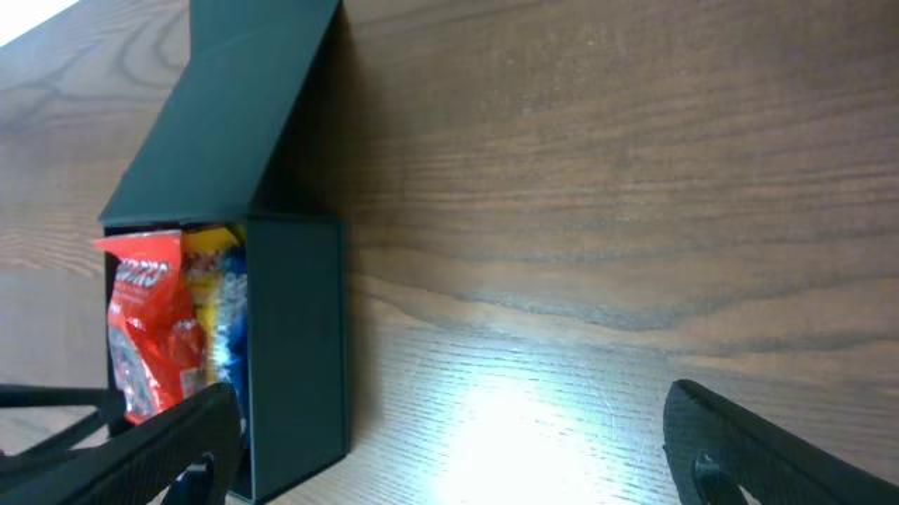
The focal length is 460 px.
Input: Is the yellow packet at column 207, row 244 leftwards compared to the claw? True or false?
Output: true
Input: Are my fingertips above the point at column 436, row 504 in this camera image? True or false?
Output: true
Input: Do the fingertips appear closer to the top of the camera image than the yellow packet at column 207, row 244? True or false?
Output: false
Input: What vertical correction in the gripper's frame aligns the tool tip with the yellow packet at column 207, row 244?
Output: down: 0.067 m
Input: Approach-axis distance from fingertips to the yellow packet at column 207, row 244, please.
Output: 0.241 m
